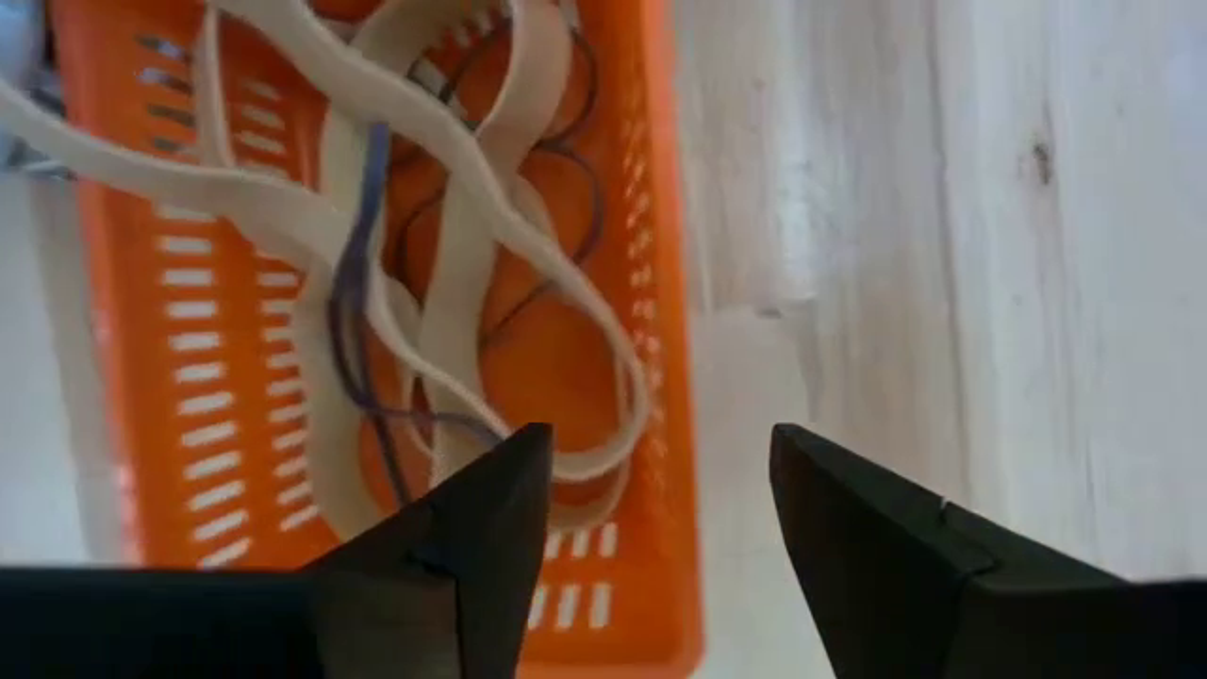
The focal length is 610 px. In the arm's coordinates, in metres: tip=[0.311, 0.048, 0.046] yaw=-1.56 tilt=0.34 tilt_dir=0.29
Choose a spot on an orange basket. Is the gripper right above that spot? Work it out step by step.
Orange basket: pixel (191, 295)
Where the gripper would land: (665, 442)
Gap right in the picture: about -0.104 m
Gap up in the picture: about 0.027 m
Picture right, in the arm's axes = (cos(yaw), sin(yaw)) = (cos(-1.56), sin(-1.56)) = (0.011, -1.000)
Picture up, in the arm's axes = (-sin(yaw), cos(yaw)) = (1.000, 0.011)
Move = gap right * picture right + gap up * picture up = -0.104 * (0.011, -1.000) + 0.027 * (1.000, 0.011) = (0.026, 0.104) m
Goal = tip + move = (0.311, 0.048) + (0.026, 0.104) = (0.337, 0.152) m
Length of the move = sqrt(0.026^2 + 0.104^2) = 0.107 m
Lined up (within 0.02 m)? 0.107 >= 0.02, so no
